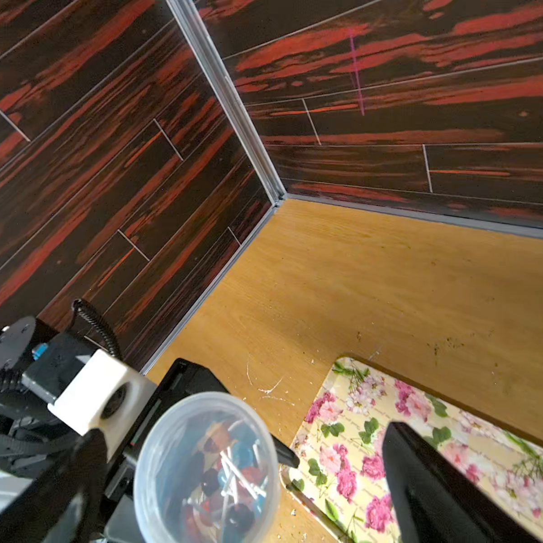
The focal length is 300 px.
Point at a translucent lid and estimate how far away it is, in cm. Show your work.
Pixel: (217, 492)
Opposite edges: (136, 467), (278, 467)
Apparent size = 278 - 136 = 142 px
Real size ≈ 5.3 cm
Distance = focal length * real size / apparent size = 300 * 5.3 / 142 = 11.2 cm
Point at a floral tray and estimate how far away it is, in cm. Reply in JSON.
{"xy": [525, 478], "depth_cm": 34.0}
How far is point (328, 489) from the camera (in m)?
0.427
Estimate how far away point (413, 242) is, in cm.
59.5
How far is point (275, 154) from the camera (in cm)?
84.0
